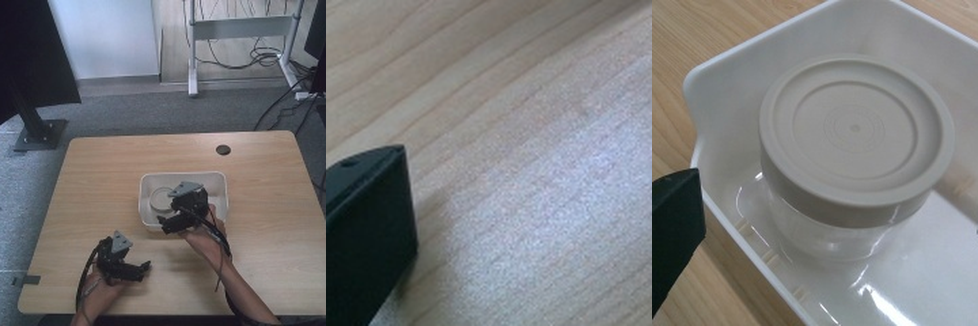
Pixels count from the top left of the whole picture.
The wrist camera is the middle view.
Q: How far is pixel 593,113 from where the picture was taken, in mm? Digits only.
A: 107
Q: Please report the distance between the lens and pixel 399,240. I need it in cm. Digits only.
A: 8.6
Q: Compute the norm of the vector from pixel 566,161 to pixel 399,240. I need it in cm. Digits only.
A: 4.0
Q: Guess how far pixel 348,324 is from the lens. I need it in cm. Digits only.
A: 7.2
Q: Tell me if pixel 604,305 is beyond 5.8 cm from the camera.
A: Yes.
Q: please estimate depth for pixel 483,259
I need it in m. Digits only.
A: 0.100
